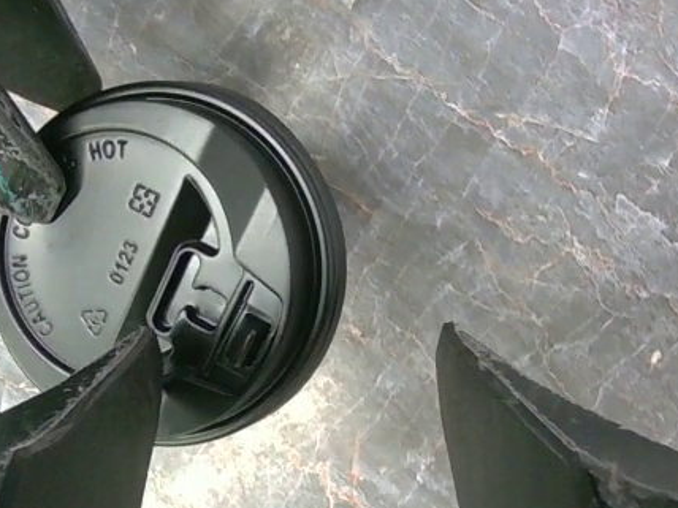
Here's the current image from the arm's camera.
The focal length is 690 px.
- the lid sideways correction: Left by 1 inch
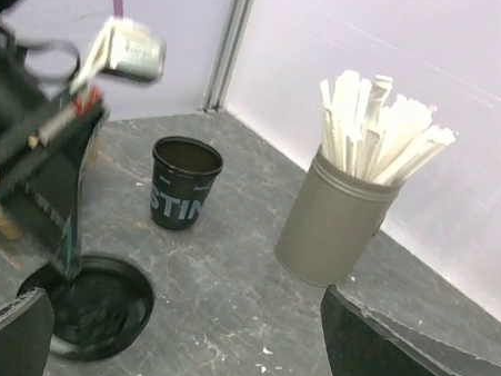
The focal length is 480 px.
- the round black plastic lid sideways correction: Left by 2 inches
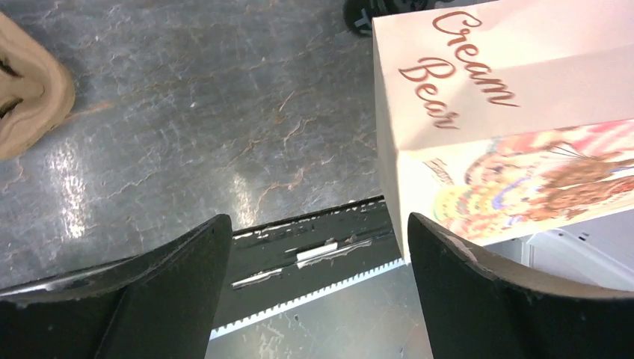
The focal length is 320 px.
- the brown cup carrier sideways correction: Left by 9 inches
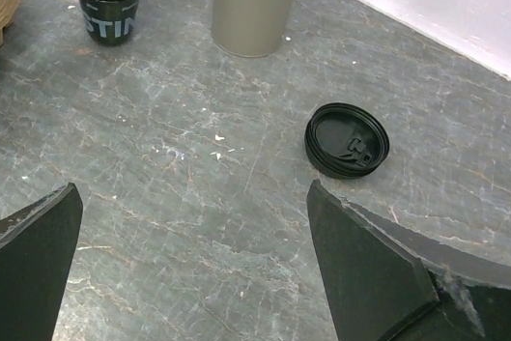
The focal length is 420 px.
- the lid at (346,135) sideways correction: Right by 7 inches
